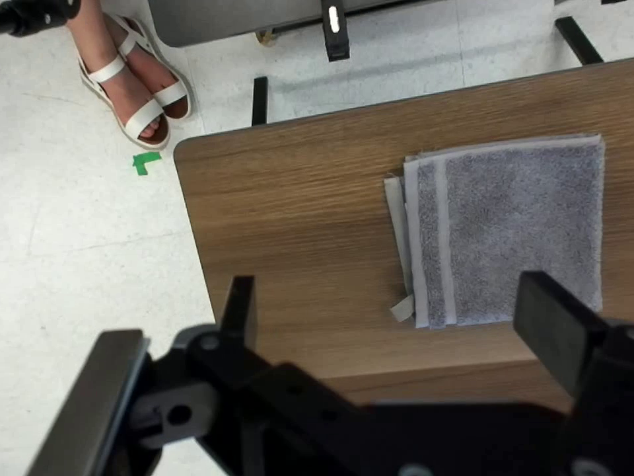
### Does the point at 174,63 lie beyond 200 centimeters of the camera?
No.

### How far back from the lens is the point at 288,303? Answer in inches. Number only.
20.9

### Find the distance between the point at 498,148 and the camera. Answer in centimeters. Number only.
44.4

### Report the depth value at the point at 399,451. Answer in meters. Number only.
0.072

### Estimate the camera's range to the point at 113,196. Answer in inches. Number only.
50.2

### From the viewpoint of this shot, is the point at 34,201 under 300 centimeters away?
Yes.

